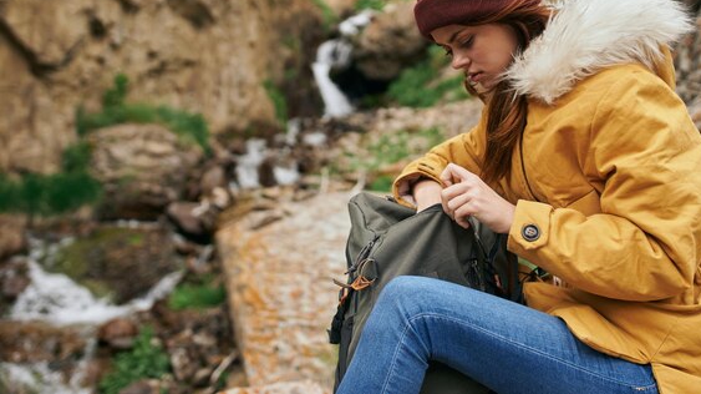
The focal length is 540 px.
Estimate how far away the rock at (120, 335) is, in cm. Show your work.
Endpoints: (98, 333), (137, 333)
True span: about 31.3 cm
Apparent span = 137 - 98 = 39 px
Depth = focal length * true span / apparent span = 540 * 31.3 / 39 = 433.4 cm
